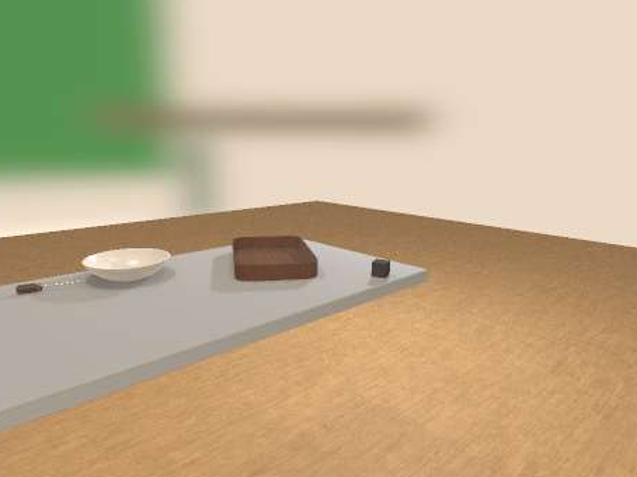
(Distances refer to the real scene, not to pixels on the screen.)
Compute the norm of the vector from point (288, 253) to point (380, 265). Around 0.297 meters.
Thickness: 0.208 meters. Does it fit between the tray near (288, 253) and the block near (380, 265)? No.
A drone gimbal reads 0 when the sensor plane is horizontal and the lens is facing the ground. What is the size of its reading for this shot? Around 78°.
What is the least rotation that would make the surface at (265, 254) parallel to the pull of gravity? Around 89°.
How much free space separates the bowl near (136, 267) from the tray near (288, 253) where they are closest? Around 0.142 meters.
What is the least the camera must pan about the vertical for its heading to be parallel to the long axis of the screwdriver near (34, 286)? Around 59°.
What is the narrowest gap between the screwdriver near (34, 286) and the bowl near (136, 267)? Around 0.023 meters.
